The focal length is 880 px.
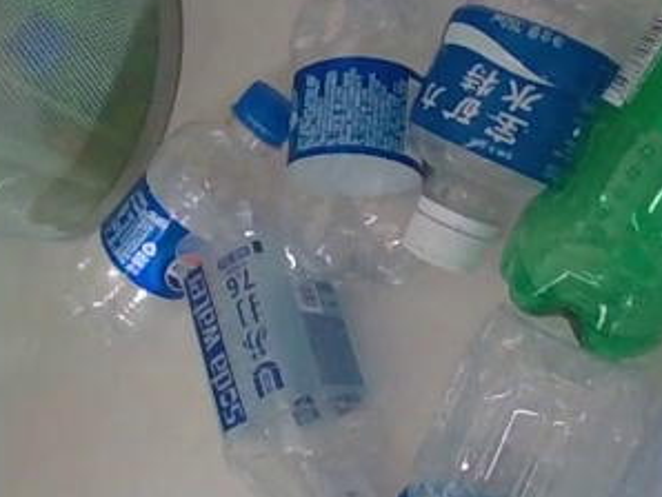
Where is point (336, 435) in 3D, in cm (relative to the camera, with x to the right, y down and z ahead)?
(0.2, 7.8, 36.0)

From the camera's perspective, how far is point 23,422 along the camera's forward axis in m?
0.579

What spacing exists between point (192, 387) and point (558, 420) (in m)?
0.240

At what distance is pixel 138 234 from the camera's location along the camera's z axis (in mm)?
424

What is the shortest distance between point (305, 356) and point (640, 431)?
134 mm

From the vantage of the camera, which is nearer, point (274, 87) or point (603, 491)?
point (603, 491)

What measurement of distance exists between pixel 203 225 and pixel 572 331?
195 millimetres

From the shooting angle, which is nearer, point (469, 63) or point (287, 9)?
point (469, 63)

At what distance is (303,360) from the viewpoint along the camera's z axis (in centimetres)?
35.8

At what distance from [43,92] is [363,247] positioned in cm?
20.8

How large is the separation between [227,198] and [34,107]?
0.120 metres

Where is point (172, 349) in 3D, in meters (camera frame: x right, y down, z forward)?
(-0.089, 0.057, 0.482)

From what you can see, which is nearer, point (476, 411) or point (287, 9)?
point (476, 411)

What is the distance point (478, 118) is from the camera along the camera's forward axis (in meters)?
0.299

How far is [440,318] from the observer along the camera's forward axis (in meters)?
0.368

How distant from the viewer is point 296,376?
353mm

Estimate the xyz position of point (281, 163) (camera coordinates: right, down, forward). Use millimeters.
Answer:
(-25, -41, 425)

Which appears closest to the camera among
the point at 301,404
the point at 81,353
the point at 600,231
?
the point at 600,231

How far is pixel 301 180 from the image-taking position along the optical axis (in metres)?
0.361

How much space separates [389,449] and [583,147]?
0.157m

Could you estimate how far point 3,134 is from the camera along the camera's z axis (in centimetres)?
44.5

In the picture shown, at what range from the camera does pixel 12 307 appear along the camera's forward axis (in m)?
0.608

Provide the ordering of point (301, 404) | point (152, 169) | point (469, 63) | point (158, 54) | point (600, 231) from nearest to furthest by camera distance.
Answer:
point (600, 231)
point (469, 63)
point (301, 404)
point (152, 169)
point (158, 54)
